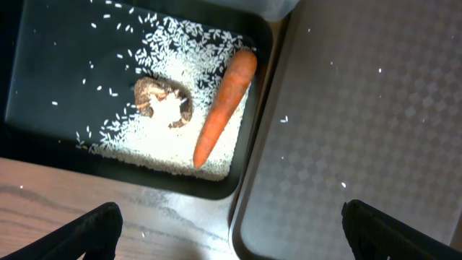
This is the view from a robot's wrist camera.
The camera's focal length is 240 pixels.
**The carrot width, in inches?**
0.9 inches

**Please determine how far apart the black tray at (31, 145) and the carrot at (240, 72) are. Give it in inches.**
9.4 inches

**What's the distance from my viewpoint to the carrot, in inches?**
9.1 inches

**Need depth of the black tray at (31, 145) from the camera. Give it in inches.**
9.9 inches

